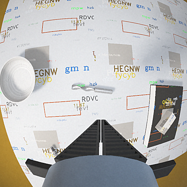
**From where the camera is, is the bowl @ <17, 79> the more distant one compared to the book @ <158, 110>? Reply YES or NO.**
NO

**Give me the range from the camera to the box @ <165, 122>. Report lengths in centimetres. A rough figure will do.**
The camera is 26 cm from the box @ <165, 122>.

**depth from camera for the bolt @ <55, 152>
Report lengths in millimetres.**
Around 265 mm.

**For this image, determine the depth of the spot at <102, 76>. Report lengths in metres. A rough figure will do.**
Approximately 0.27 m.

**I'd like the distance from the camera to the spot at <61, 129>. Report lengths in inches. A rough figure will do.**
Roughly 11 in.

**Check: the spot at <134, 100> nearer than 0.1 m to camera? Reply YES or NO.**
NO

